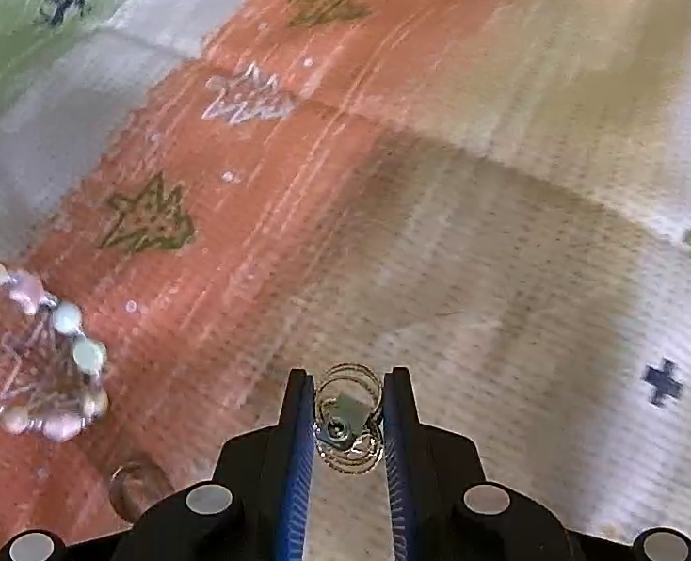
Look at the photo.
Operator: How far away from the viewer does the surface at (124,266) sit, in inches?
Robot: Maybe 8.0 in.
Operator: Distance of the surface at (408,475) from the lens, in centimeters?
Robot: Close to 8.9 cm.
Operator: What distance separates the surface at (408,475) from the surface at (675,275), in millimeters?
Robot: The distance is about 146 mm.
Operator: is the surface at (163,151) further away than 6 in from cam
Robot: yes
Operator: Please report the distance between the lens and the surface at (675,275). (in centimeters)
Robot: Around 18.3 cm.
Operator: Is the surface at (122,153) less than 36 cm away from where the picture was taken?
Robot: yes
